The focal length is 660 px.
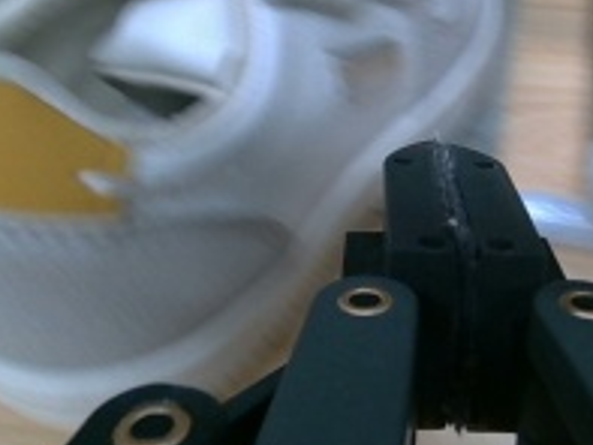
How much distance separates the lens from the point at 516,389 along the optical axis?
0.249ft

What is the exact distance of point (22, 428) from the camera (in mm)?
148

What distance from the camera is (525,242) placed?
0.076 meters

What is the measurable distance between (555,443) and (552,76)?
13.5 centimetres

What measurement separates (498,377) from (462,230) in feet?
0.059

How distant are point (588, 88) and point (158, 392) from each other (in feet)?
0.503

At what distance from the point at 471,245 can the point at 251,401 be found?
31 mm

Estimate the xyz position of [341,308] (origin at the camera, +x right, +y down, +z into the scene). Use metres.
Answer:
(0.005, 0.009, 0.071)

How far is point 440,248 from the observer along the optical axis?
0.076m

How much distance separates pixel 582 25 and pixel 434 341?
150 mm

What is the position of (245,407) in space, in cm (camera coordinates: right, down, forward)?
(-0.5, 1.8, 6.7)

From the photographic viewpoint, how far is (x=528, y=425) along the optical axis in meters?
0.075

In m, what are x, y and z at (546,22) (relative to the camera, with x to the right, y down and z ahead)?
(0.076, -0.061, 0.189)

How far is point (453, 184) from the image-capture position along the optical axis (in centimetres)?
9.1

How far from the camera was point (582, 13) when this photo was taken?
0.189 metres

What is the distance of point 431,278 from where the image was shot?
0.249 feet

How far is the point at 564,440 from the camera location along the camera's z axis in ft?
0.220
